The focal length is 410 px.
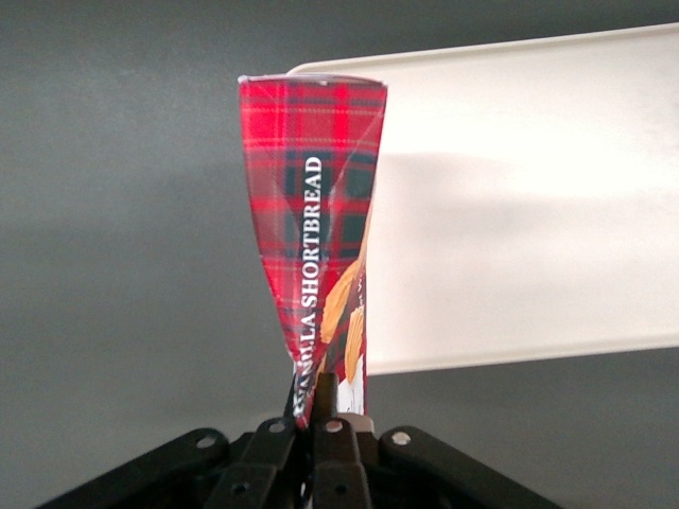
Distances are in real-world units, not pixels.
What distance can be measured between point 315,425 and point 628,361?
1.252 feet

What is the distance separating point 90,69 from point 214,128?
0.338 ft

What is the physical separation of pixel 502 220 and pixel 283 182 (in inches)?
10.81

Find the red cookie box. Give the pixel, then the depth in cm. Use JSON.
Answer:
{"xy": [315, 239], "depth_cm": 11.8}

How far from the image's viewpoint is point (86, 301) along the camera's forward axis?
1.205 ft

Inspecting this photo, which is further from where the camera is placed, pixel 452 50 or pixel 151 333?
pixel 151 333

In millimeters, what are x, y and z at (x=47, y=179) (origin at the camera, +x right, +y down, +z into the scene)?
(-245, -67, 339)

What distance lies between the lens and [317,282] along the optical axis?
12.0cm

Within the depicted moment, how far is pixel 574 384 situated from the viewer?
1.266 feet

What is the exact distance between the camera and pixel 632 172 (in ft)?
1.09

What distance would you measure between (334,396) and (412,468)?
0.05 metres

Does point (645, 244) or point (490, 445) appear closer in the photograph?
point (645, 244)

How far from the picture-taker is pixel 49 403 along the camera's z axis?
0.40 metres

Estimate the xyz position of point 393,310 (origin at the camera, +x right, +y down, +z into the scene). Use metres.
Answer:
(0.045, 0.045, 0.366)

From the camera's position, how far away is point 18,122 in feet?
1.07

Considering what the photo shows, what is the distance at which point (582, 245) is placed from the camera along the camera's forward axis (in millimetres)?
350

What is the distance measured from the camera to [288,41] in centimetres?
31.1

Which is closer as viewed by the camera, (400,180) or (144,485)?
(144,485)
